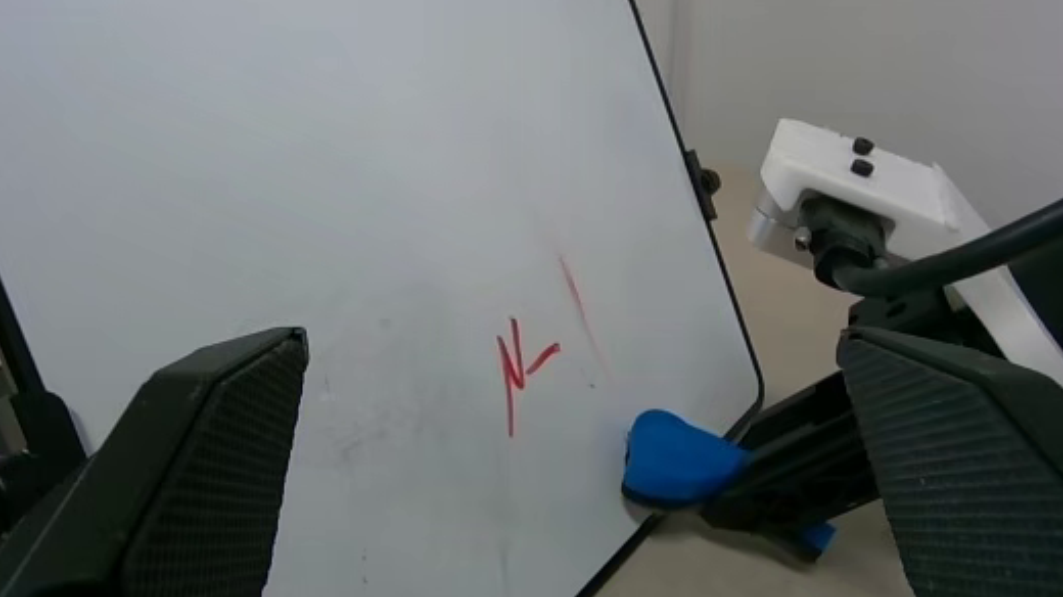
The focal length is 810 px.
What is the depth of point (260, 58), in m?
0.210
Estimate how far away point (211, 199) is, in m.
0.190
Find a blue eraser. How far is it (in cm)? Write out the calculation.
Position in the image: (681, 465)
Edges: (627, 445), (719, 489)
Apparent size = sqrt((719 - 627)**2 + (489 - 445)**2) = 102 px
Real size ~ 3.3 cm
Depth = focal length * real size / apparent size = 810 * 3.3 / 102 = 26.2 cm
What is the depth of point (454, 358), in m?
0.233
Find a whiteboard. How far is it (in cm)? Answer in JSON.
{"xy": [422, 168], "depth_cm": 24.3}
